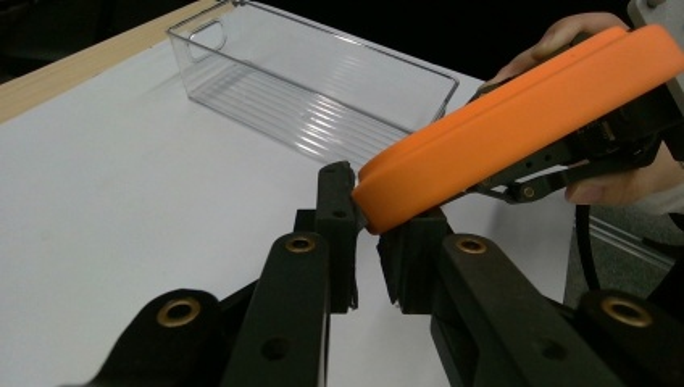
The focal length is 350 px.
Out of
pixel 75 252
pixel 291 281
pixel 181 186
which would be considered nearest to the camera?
pixel 291 281

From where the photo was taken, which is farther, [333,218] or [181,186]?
[181,186]

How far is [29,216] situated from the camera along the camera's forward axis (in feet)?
0.876

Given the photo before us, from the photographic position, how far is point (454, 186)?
87 millimetres

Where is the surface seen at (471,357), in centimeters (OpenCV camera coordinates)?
(2.5, 3.2, 6.8)

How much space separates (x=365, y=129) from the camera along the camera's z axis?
0.364 metres

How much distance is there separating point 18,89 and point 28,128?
4.37 inches

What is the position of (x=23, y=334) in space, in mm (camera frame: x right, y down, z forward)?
(-197, 87, 216)

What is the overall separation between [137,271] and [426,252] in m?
0.237

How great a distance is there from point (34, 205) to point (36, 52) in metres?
0.738

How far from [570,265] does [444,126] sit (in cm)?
28.0

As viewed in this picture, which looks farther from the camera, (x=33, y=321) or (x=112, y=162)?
(x=112, y=162)

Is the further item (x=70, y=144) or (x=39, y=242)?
(x=70, y=144)

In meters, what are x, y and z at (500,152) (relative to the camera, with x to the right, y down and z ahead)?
(0.039, -0.010, 0.086)

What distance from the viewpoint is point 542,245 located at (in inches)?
11.78

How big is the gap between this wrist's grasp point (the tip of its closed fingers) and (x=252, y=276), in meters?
0.172

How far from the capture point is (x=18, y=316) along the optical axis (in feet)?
0.729

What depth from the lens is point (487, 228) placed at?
0.305 metres

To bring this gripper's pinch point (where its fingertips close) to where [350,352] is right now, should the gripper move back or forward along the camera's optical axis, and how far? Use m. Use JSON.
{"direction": "forward", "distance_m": 0.117}

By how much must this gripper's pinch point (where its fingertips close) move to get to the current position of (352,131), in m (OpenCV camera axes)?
(0.001, -0.066, 0.249)

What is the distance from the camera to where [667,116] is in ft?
0.568

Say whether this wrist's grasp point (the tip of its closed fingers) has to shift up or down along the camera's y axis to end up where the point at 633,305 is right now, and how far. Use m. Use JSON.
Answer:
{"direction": "down", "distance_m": 0.018}

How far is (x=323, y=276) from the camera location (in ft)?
0.220

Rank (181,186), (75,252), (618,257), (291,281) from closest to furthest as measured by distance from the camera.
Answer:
(291,281), (75,252), (181,186), (618,257)

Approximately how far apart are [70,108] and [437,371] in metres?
0.407

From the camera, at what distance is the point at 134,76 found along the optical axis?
15.30 inches

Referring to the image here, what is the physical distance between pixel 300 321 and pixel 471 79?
0.471 meters
